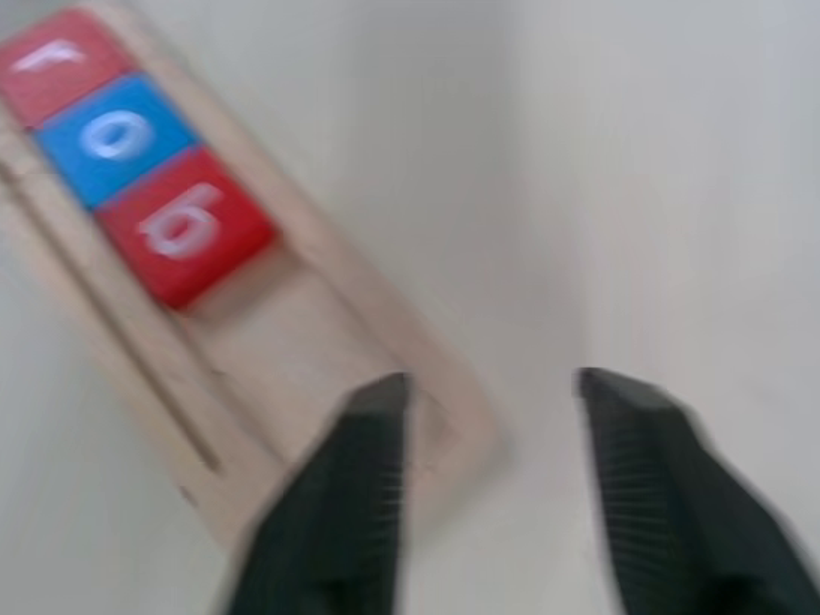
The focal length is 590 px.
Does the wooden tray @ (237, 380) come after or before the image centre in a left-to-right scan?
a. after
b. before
b. before
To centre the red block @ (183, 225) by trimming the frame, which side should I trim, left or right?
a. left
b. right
b. right
